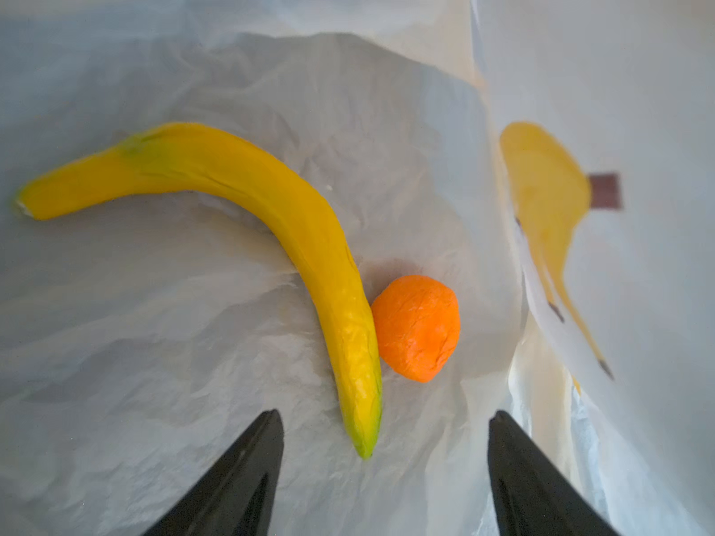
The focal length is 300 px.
does the small round orange fruit near [417, 313] fall within 19 cm of gripper tips
Yes or no?
Yes
to point at the long banana near [181, 157] how must the gripper move in left right and up down
A rough figure will do. Answer in a sentence.
That's 8 cm left and 7 cm up.
How far must I push the gripper forward so the fingertips line up with the long banana near [181, 157]? A rough figure will do. Answer in a sentence.
The long banana near [181, 157] is 7 cm ahead.
